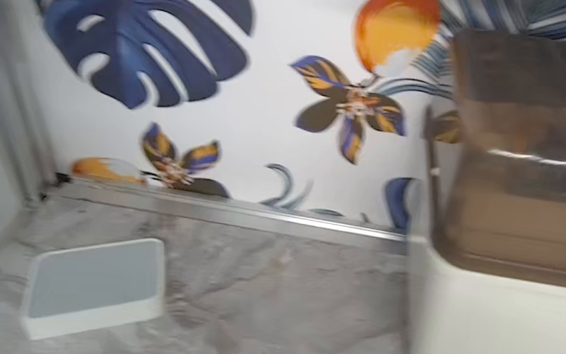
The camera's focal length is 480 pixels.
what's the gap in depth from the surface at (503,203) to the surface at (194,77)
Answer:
The surface at (194,77) is farther by 9.2 inches.
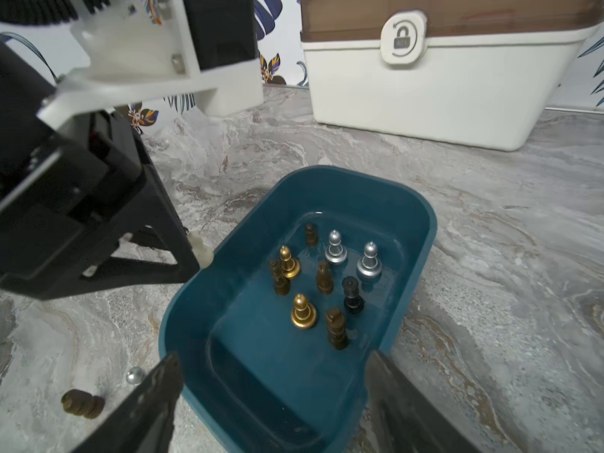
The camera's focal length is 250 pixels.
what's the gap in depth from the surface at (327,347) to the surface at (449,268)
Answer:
The surface at (449,268) is farther by 1.5 inches.
